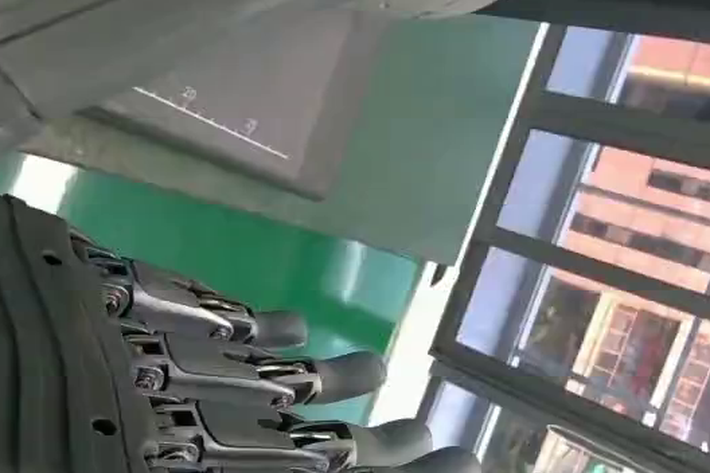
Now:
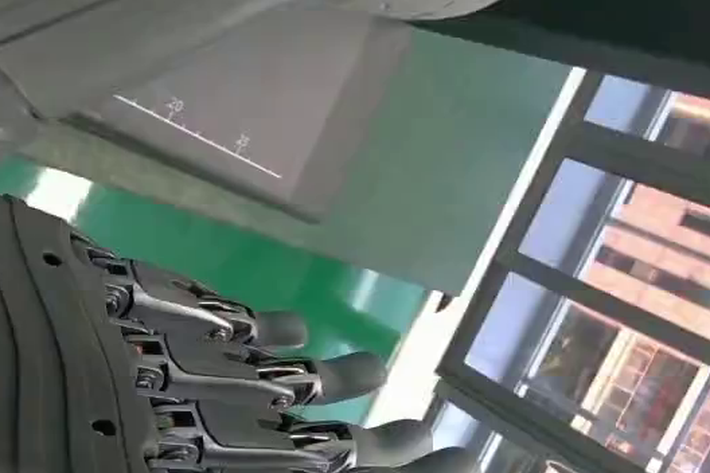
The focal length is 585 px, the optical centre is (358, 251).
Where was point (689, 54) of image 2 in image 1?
out of view
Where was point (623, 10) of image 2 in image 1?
out of view
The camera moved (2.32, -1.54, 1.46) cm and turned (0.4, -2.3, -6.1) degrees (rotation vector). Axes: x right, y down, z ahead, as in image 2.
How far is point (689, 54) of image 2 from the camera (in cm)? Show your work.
Match in image 1: out of view, so can't triangulate
Depth ≈ 26.6 cm
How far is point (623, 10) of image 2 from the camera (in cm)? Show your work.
Match in image 1: out of view, so can't triangulate
Depth ≈ 28.4 cm
